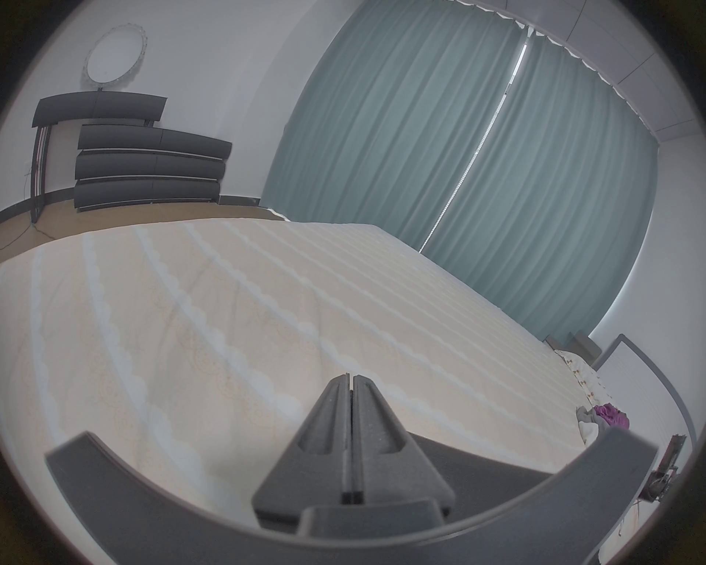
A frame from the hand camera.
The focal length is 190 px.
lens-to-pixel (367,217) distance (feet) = 4.7
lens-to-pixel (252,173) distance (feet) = 5.2
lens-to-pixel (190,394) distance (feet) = 0.3
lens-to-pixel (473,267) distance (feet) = 4.0
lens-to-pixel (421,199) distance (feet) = 4.1
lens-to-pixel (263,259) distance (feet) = 0.9
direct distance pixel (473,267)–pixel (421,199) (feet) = 2.0
